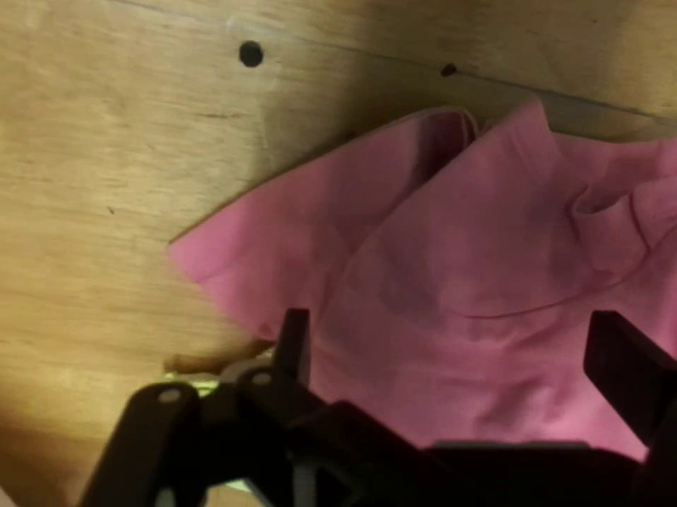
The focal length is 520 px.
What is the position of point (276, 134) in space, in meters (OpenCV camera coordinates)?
(-0.025, -0.048, 0.210)

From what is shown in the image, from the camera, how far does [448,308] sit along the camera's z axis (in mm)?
198

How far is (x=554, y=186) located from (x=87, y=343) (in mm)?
207

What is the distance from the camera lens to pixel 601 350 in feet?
0.488

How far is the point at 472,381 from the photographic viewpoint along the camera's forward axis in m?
0.197

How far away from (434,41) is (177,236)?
131 mm

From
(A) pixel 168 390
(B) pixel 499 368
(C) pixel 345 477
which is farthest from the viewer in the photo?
(B) pixel 499 368

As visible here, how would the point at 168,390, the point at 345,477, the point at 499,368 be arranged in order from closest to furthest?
1. the point at 345,477
2. the point at 168,390
3. the point at 499,368

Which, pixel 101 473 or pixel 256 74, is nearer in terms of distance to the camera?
pixel 101 473

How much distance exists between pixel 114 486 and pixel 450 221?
146 mm

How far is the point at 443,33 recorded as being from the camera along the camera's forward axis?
202mm

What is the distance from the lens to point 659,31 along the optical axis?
0.208 m

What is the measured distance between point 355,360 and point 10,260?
0.148 metres

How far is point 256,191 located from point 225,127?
0.092ft

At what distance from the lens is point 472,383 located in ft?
0.645

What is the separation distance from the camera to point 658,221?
0.609 feet

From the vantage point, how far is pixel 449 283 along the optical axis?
7.79 inches

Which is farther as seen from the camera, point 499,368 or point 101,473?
point 499,368

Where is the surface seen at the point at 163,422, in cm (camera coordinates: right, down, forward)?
(-3.3, 3.2, 9.9)

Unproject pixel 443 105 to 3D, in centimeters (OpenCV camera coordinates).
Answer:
(4.2, -6.0, 20.8)

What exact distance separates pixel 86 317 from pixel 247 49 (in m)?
0.132

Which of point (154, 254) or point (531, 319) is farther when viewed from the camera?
point (154, 254)

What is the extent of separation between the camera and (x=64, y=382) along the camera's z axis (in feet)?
0.767
